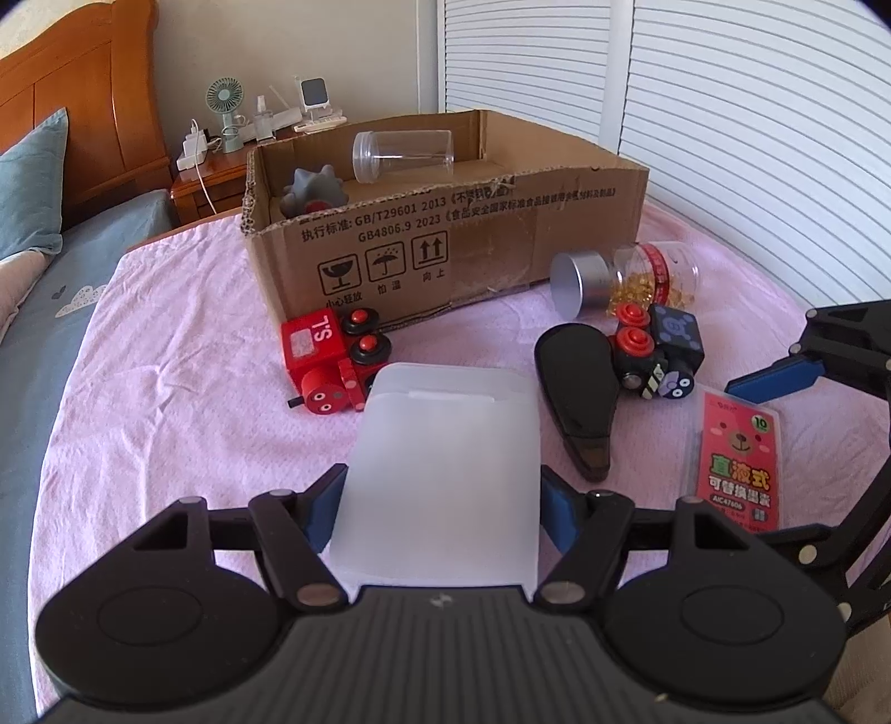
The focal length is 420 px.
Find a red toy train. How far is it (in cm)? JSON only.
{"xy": [332, 355], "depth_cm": 18.1}
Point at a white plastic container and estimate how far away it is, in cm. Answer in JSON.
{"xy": [444, 478], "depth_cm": 11.8}
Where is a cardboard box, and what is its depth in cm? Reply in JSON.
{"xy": [412, 247], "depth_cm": 20.4}
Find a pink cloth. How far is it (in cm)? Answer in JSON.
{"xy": [177, 388], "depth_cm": 20.4}
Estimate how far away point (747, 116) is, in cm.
34.7
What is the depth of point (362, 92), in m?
1.065
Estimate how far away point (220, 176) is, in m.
0.726
